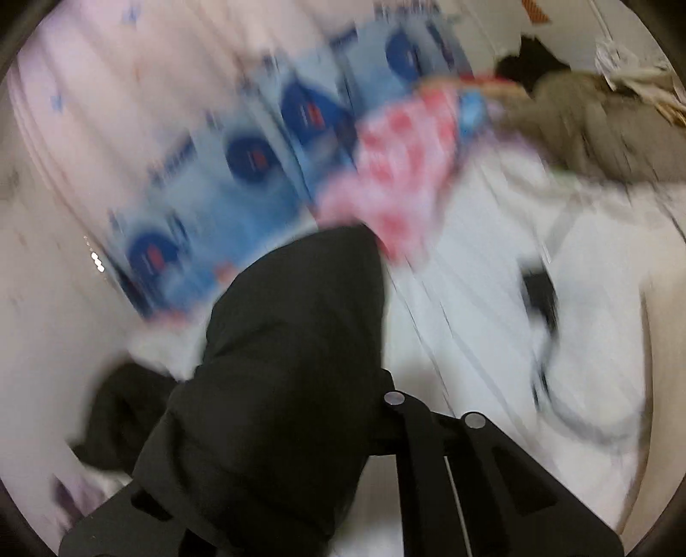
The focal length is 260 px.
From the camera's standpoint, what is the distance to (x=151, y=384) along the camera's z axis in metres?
0.65

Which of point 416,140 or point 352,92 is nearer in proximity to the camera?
point 416,140

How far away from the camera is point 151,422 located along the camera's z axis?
500 millimetres

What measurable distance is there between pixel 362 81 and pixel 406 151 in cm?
38.8

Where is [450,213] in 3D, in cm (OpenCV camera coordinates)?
(19.8, -11.8, 43.7)

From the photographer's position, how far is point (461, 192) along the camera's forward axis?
44.5cm

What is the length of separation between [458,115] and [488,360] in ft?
1.65

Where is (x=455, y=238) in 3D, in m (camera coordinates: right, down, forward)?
(0.189, -0.066, 0.401)

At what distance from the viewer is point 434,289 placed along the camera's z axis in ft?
1.22

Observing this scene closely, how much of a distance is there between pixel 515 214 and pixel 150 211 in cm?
102.4

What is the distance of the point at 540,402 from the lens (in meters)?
0.18

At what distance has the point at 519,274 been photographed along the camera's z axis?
0.28 metres

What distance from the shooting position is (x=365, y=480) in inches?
9.04

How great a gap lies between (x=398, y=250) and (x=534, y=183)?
27.1 centimetres

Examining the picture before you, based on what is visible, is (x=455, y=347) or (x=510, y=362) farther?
(x=455, y=347)

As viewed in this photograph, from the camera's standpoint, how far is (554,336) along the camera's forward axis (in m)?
0.21

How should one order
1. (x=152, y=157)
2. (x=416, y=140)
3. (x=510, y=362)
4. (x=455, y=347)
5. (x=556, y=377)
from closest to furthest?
(x=556, y=377)
(x=510, y=362)
(x=455, y=347)
(x=416, y=140)
(x=152, y=157)
